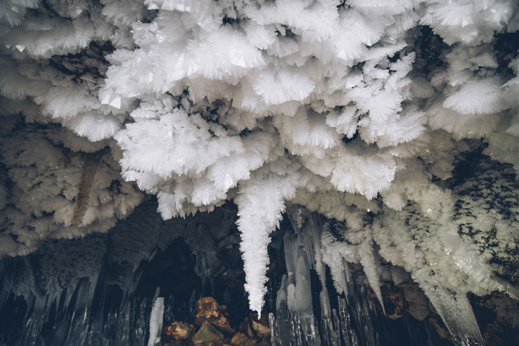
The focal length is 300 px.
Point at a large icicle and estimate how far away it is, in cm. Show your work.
Location: (260, 226)
Edges: (250, 309), (266, 168)
Apparent size = sqrt((266 - 250)^2 + (309 - 168)^2) = 142 px
Physical size ≈ 41.0 cm
Distance from the camera = focal length * physical size / apparent size = 300 * 41.0 / 142 = 86.6 cm
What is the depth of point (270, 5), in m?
0.626
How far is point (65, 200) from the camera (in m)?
1.126
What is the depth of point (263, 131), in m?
0.845
